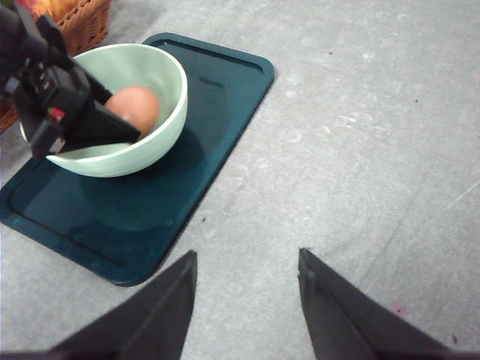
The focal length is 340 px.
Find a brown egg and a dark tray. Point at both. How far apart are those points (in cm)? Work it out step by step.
Brown egg: at (136, 104), depth ≈ 28.7 cm
Dark tray: at (115, 225), depth ≈ 27.8 cm
Gap in the image plane ≈ 10.2 cm
Depth gap = 28.7 - 27.8 = 0.9 cm
Total distance = √(gap in the image plane² + depth gap²) = √(10.2² + 0.9²) = 10.2 cm
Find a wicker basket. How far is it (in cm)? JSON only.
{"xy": [84, 25], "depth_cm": 36.7}
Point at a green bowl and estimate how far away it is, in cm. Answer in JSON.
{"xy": [121, 65], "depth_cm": 31.6}
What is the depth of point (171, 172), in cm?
30.3
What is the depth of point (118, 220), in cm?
28.0
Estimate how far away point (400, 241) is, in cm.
26.3
